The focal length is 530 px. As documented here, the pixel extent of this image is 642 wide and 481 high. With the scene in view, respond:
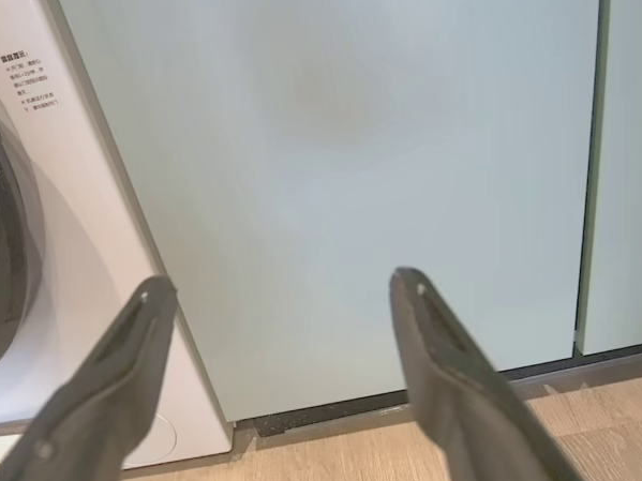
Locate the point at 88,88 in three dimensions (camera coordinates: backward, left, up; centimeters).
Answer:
(-41.2, 19.1, 12.5)

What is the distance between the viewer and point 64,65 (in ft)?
1.287

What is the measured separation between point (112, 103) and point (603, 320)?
0.562 m

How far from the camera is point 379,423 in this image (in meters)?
0.692

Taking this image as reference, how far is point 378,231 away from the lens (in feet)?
1.673

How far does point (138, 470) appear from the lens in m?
0.690

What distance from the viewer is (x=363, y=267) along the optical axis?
530 millimetres

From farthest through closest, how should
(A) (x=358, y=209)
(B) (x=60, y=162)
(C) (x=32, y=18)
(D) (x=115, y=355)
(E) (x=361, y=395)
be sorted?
(E) (x=361, y=395) → (A) (x=358, y=209) → (B) (x=60, y=162) → (C) (x=32, y=18) → (D) (x=115, y=355)

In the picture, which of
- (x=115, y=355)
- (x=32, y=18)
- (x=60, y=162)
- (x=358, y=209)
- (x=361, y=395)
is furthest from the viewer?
(x=361, y=395)

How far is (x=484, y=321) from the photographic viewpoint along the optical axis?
59.1cm

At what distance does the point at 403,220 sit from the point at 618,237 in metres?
0.225

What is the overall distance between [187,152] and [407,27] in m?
0.208

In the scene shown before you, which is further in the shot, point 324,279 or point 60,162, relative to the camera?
point 324,279

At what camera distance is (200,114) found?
1.400ft

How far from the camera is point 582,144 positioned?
48.3 cm

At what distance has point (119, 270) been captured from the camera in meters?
0.495

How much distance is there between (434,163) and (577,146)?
13.0 cm

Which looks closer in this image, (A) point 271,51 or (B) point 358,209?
(A) point 271,51

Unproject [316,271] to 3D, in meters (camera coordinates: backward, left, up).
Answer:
(-0.526, 0.005, -0.032)

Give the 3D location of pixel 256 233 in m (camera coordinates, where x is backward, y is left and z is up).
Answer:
(-0.493, 0.062, 0.007)

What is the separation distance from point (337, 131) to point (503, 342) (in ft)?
1.069

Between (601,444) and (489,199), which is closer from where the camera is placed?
(489,199)

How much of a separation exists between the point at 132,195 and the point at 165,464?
0.408 m
